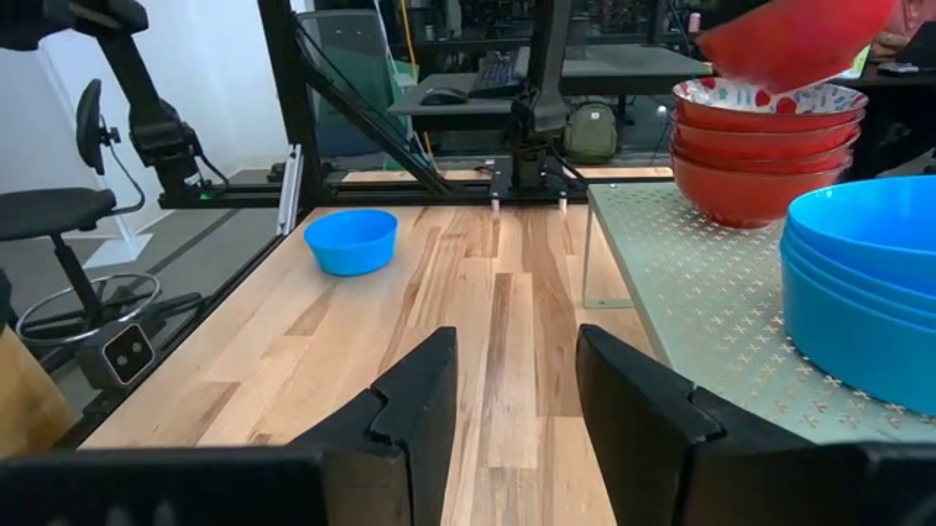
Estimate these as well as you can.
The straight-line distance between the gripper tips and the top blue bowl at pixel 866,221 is 9.0in.
